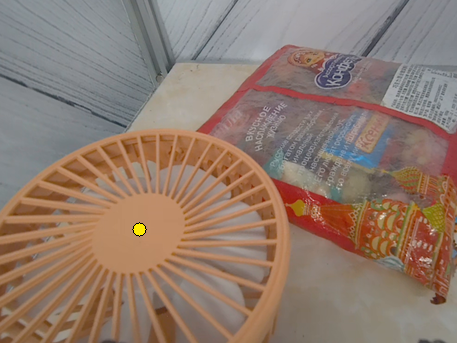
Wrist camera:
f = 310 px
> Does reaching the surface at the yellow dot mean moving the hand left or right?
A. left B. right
A
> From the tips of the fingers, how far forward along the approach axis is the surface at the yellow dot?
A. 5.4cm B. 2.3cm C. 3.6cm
A
